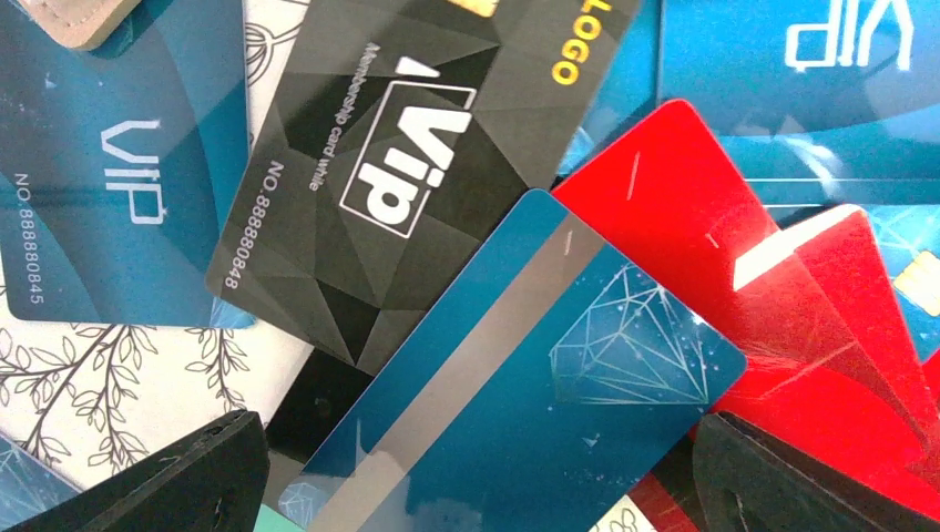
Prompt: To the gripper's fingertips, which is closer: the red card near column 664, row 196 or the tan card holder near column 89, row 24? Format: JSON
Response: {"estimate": "red card"}

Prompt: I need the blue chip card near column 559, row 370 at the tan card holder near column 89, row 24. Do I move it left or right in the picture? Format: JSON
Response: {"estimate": "left"}

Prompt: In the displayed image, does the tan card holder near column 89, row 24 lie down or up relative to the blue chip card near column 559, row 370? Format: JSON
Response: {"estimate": "up"}

